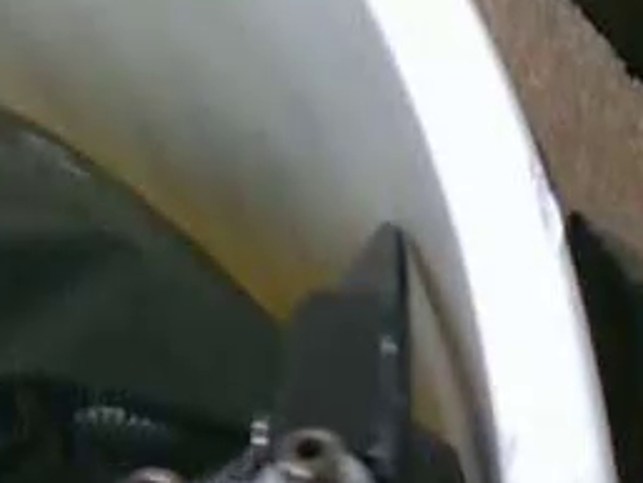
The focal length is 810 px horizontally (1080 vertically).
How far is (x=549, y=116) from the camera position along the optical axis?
382mm

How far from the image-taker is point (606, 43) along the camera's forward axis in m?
0.382

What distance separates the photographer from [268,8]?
0.145m

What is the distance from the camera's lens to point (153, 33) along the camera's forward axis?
6.84 inches

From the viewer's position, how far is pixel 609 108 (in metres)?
0.372

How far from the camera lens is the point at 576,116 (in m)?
0.377

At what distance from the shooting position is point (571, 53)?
0.386 meters
